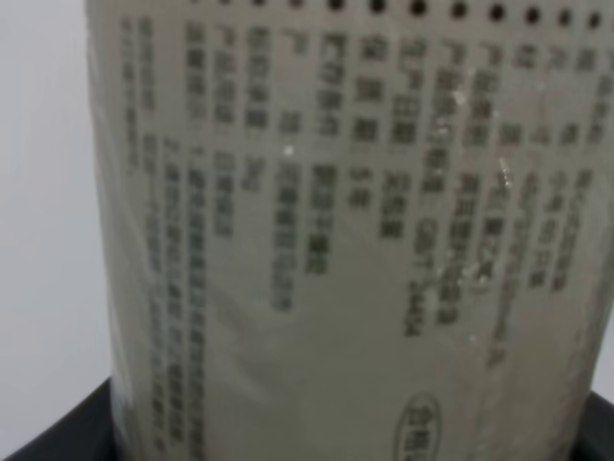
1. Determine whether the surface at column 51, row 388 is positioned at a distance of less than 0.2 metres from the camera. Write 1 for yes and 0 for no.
0
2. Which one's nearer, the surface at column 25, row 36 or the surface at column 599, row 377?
It looks like the surface at column 599, row 377 is nearer.
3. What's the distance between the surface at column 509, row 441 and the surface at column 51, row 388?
Close to 0.367 metres.
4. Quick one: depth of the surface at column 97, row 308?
It's roughly 0.393 metres from the lens.
